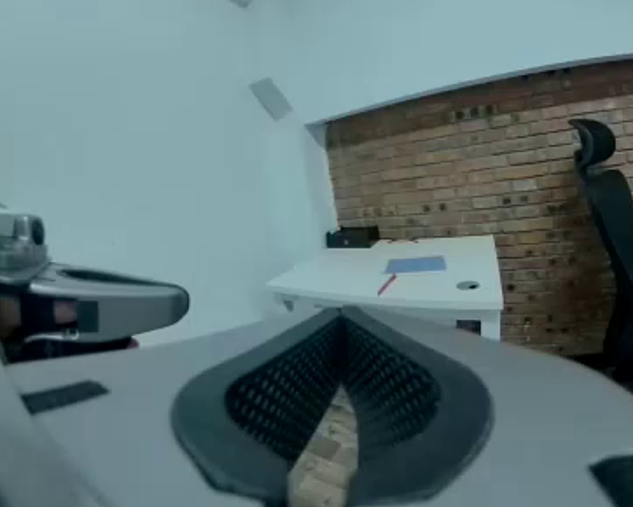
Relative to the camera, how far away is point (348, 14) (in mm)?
919

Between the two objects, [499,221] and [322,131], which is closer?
[499,221]

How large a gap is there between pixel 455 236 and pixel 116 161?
1.390 m

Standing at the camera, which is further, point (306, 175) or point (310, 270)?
point (306, 175)

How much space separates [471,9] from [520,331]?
4.869ft

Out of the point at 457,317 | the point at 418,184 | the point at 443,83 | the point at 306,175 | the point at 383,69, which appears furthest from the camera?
the point at 306,175

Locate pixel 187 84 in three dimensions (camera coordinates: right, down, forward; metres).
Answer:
(-0.554, -0.655, 0.893)

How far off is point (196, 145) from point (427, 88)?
986 millimetres

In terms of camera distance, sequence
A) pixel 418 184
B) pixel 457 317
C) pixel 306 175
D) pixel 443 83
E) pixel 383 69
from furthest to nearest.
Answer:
pixel 306 175 → pixel 418 184 → pixel 383 69 → pixel 443 83 → pixel 457 317

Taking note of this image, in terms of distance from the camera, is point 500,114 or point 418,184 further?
point 418,184

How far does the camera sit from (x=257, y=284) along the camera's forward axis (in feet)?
4.144

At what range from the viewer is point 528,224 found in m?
0.935

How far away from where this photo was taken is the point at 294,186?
4.259 ft

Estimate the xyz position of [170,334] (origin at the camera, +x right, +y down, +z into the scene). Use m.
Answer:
(-0.532, 0.316, 0.950)

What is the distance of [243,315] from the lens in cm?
120.7

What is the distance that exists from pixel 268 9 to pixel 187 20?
46.5 cm

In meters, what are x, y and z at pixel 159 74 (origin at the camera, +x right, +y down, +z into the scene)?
(-0.631, -0.642, 0.796)

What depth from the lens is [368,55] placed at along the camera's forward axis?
94.8cm

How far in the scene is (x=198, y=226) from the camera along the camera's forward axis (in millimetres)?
1018

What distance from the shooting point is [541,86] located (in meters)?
0.712

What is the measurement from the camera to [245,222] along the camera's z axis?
1.193m

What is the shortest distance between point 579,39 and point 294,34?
1359mm

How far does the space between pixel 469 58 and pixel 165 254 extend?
1384 mm
